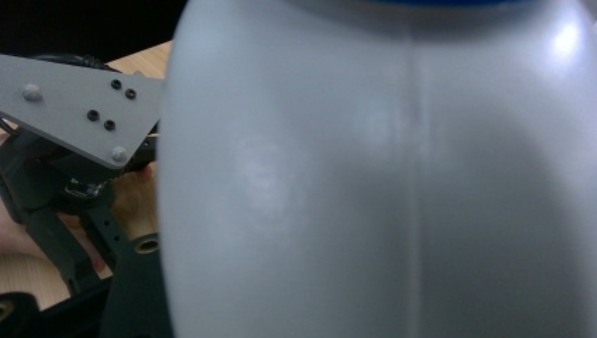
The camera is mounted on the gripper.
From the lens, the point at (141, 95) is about 14.9 cm away.
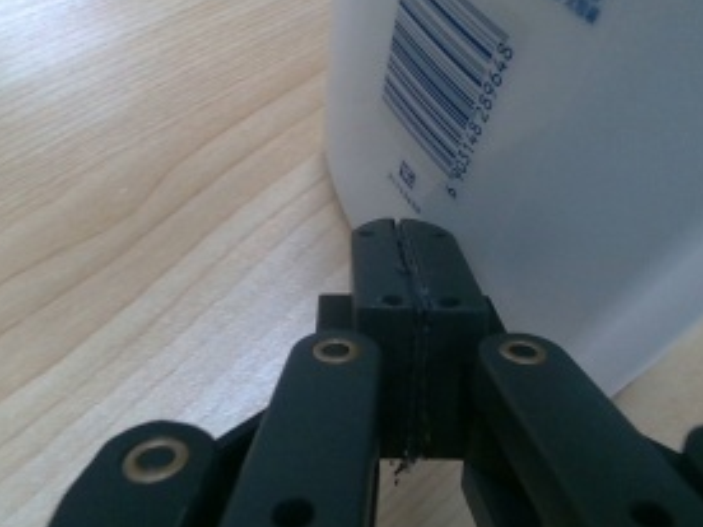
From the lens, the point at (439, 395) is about 8.3 cm away.
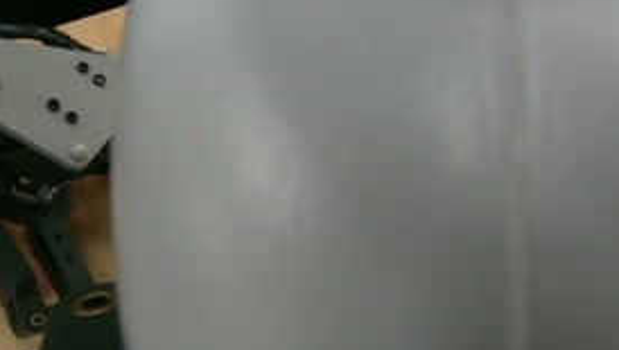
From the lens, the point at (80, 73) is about 19.0 cm away.
